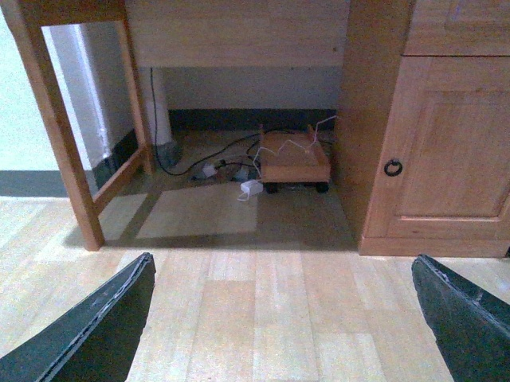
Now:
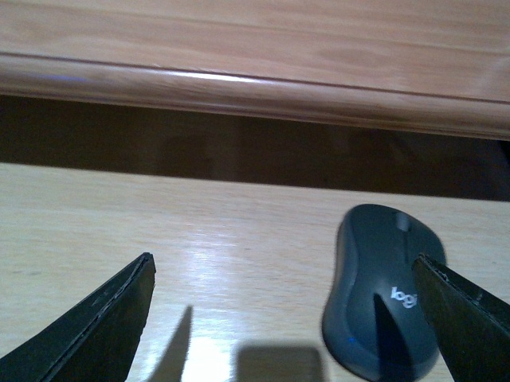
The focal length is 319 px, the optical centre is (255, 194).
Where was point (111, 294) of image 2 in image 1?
on the gripper
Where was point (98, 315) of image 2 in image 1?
on the gripper
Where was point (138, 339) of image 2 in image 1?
on the gripper
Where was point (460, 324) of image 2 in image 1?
on the gripper
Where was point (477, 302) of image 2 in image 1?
on the gripper
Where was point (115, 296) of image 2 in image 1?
on the gripper
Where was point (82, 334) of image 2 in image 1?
on the gripper
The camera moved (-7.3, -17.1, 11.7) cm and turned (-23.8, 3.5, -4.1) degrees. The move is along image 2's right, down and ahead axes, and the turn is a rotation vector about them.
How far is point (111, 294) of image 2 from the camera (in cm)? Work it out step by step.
Match in image 1: it moves with the camera, so can't triangulate
Depth by eye: about 7.8 cm
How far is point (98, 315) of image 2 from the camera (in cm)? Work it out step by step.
Match in image 1: it moves with the camera, so can't triangulate
Depth by eye: about 7.2 cm
